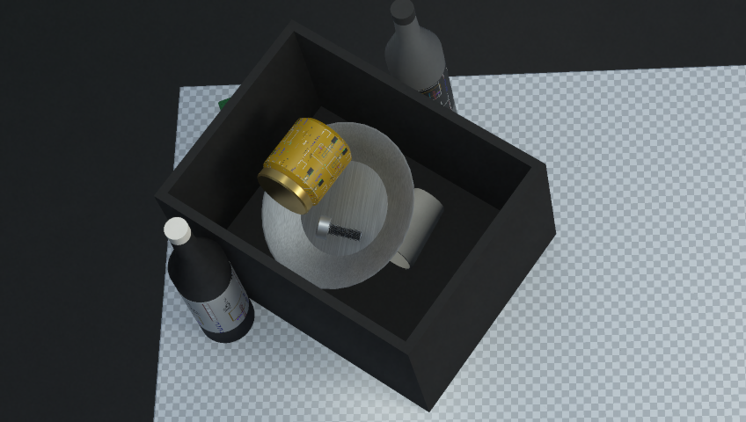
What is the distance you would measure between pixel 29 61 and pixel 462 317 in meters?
1.51

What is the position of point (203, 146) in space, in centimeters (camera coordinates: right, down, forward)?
(-21.8, -8.3, 257.2)

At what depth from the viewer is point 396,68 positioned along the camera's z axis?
2608mm

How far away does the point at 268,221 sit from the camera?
2.66m

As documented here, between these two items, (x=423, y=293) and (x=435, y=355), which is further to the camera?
(x=423, y=293)

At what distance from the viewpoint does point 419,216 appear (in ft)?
8.72

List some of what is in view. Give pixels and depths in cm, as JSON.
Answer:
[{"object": "jar", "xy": [304, 165], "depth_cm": 255.8}, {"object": "bolt", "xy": [330, 229], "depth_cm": 260.4}]

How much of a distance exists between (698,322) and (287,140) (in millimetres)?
586

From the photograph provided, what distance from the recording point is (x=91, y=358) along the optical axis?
137.52 inches

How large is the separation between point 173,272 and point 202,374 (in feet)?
0.70

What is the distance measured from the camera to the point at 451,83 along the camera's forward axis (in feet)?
9.21

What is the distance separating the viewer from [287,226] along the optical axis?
2659 millimetres

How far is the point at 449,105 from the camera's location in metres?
2.73

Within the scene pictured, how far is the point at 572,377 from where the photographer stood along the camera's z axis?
8.550 ft

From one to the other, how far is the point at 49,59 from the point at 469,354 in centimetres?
142.0

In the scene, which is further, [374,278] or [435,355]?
[374,278]

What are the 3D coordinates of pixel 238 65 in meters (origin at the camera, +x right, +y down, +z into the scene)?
(-0.247, -0.268, 3.691)
